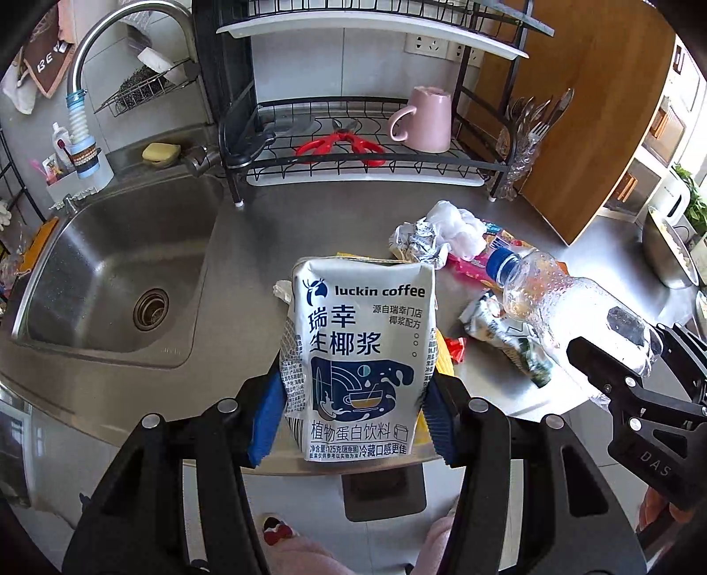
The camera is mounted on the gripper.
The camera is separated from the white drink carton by 9 centimeters.
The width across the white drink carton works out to 6 centimeters.
